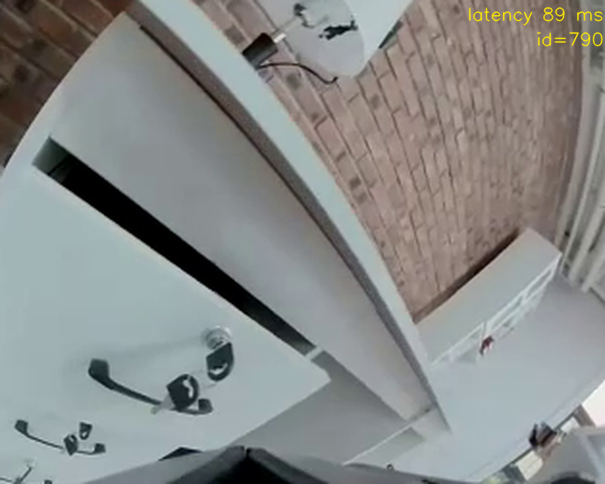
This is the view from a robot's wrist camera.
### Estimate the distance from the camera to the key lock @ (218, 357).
16.7 cm

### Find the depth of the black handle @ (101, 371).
14.8 cm

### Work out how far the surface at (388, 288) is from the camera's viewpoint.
20.7 cm

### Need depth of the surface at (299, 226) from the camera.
22.4 cm

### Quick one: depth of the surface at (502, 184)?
143.7 cm

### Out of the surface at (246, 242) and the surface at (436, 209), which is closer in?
the surface at (246, 242)

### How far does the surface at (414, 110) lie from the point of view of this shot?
95.2 cm

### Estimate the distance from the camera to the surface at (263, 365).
22.2 cm

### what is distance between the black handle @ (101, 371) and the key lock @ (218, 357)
8.1 cm

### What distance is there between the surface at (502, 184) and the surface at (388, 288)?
159.9 cm

